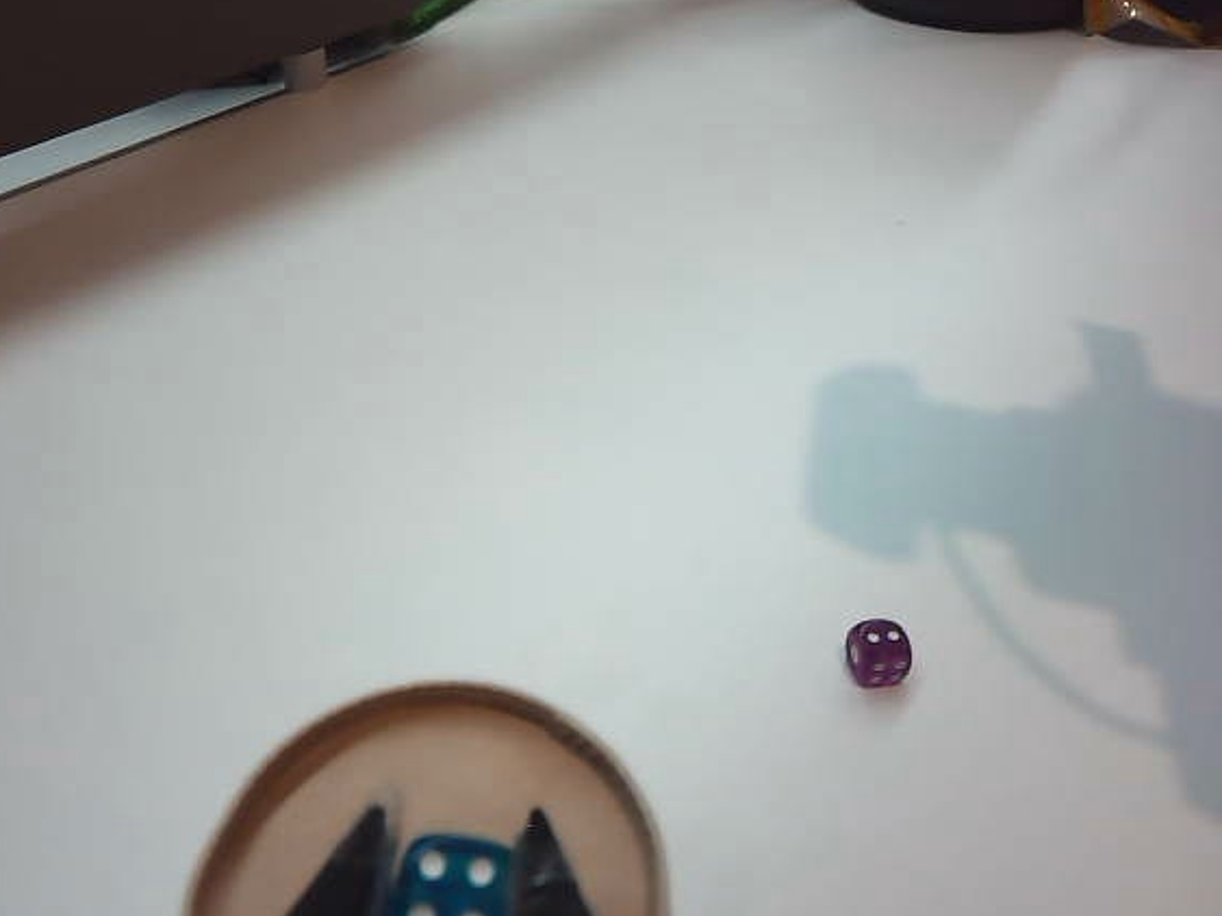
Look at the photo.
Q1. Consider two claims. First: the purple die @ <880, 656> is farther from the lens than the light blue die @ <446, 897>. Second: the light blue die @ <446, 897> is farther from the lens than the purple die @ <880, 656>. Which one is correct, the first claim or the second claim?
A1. the first claim

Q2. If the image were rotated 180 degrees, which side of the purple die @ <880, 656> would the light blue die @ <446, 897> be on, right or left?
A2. right

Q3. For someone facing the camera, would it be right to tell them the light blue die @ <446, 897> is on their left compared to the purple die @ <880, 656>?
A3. no

